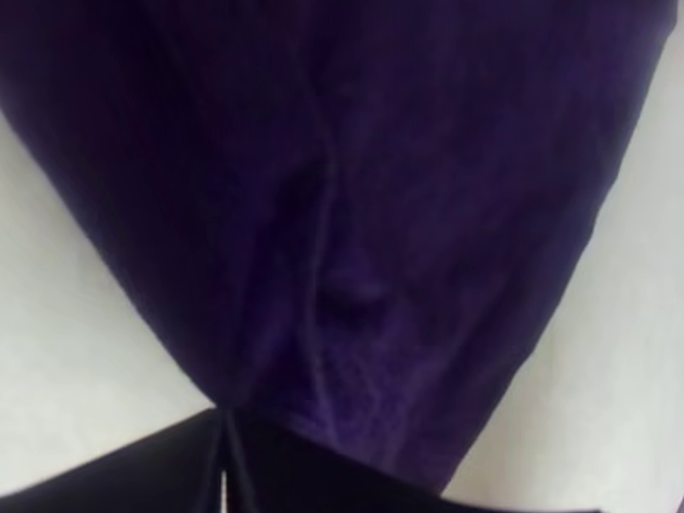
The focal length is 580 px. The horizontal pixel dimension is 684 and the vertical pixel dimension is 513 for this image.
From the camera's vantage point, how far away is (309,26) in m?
0.162

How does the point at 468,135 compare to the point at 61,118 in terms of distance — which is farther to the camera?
the point at 468,135

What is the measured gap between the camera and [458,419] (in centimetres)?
17.7

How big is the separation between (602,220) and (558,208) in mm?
43

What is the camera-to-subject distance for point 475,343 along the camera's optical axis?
18.4 cm

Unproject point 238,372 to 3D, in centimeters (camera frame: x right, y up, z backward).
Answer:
(-2.4, -2.7, -13.4)

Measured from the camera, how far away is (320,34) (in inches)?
6.46

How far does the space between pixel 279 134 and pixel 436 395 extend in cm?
9.0

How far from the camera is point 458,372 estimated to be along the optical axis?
0.589 ft

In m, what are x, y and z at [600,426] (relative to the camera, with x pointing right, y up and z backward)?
(0.117, -0.072, -0.232)

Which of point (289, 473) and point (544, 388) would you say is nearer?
point (289, 473)

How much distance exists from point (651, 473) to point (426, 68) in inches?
9.31

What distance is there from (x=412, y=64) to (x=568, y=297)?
109 millimetres

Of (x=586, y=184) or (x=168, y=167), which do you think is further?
(x=586, y=184)

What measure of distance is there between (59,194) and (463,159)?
132 millimetres

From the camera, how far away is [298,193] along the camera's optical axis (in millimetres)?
151

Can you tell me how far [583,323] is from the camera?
0.227 meters

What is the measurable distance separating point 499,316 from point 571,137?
3.72 inches

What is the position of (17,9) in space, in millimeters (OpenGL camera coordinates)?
(-72, 59, -111)

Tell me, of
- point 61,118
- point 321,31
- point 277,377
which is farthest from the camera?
point 321,31

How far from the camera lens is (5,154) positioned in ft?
0.358

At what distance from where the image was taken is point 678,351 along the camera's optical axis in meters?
0.291

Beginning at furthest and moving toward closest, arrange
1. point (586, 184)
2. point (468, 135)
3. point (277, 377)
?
point (586, 184) > point (468, 135) > point (277, 377)
